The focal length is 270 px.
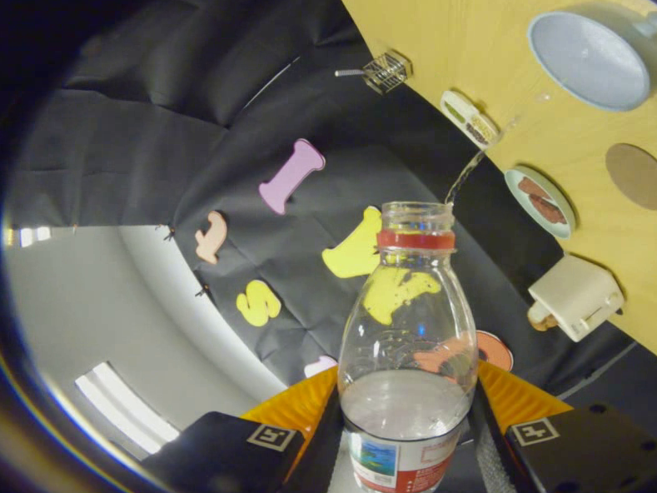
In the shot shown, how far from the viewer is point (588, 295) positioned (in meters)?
0.313

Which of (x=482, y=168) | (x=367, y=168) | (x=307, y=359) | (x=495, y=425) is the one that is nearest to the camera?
(x=495, y=425)

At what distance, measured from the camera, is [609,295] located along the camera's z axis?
0.283m

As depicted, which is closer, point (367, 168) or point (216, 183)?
point (367, 168)

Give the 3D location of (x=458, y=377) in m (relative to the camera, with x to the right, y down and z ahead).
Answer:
(0.046, 0.057, 0.083)

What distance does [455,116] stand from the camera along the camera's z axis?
45.3 centimetres

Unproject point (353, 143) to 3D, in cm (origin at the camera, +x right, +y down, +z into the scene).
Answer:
(6.1, -36.1, 78.5)

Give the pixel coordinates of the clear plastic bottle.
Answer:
(407, 344)

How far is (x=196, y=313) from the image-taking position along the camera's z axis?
1.425 metres

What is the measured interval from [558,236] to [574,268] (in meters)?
0.112

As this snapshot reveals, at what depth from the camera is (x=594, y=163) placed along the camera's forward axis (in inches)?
6.75

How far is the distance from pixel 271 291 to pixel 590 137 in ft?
3.661

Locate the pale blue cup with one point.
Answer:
(589, 60)

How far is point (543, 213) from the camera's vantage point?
406 mm

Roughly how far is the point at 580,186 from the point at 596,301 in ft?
0.842

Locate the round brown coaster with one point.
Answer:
[639,176]

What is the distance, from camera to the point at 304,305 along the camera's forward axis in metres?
1.022

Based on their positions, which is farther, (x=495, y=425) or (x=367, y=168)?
(x=367, y=168)

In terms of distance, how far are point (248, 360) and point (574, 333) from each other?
55.25 inches

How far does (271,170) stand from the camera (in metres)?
0.961
